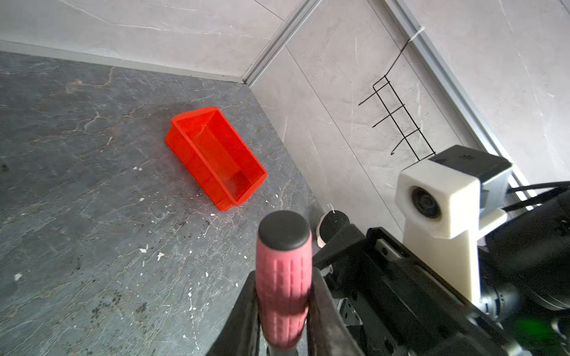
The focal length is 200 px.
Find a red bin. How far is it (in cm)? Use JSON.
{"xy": [191, 154], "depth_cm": 37.9}
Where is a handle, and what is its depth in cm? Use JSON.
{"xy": [282, 277], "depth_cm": 6.3}
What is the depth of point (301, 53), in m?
0.683
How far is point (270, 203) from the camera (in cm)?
53.9
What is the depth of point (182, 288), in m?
0.307
